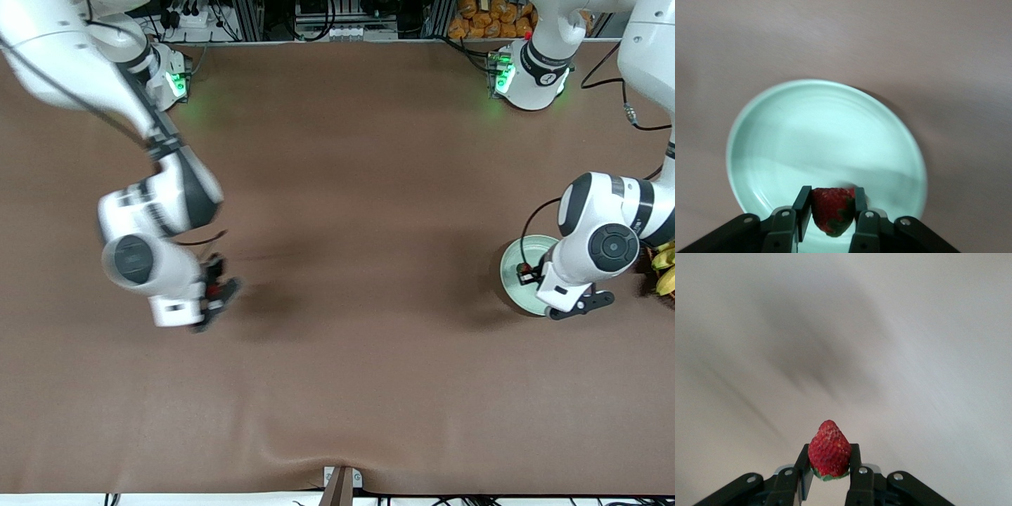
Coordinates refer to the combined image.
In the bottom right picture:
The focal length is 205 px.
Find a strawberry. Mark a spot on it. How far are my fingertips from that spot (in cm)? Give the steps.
Where the fingertips would meet: at (831, 454), depth ≈ 16.4 cm
Strawberry: at (829, 452), depth ≈ 13.7 cm
Forward = object depth − fingertip depth = 13.7 − 16.4 = -2.7 cm
Right of the fingertips ≈ 0.0 cm
Down from the fingertips ≈ -1.2 cm
Straight-line distance = √(forward² + right² + down²) = √((-2.7)² + 0.0² + (-1.2)²) = 3.0 cm
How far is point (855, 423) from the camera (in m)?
0.26
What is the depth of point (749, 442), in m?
0.28
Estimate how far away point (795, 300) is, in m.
0.23
